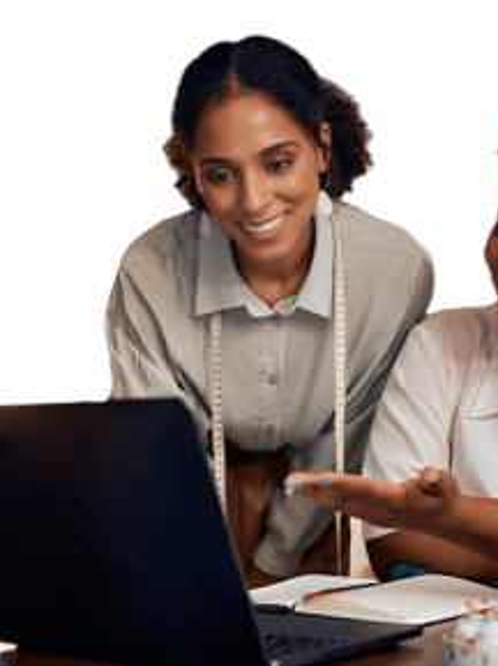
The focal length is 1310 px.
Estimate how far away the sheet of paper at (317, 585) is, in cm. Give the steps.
Edge pixels: (248, 595), (376, 581)
True size ≈ 22.9 cm
Size in pixels = √((376 − 248)² + (595 − 581)²) = 129 px
Distance from the camera = focal length × true size ÷ size in pixels = 1310 × 22.9 ÷ 129 = 232.6 cm
